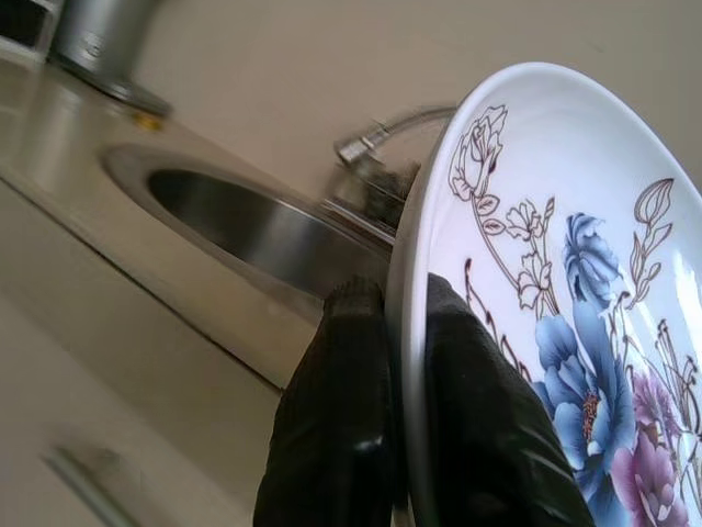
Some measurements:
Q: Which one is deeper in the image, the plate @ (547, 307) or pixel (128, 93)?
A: pixel (128, 93)
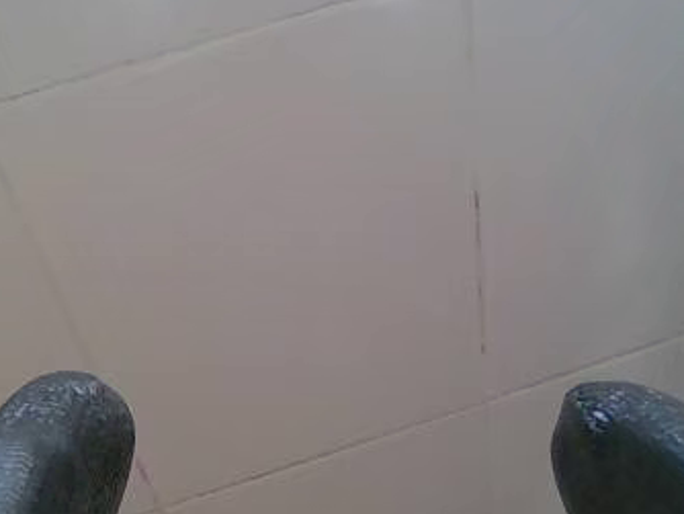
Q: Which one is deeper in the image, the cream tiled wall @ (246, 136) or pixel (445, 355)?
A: pixel (445, 355)
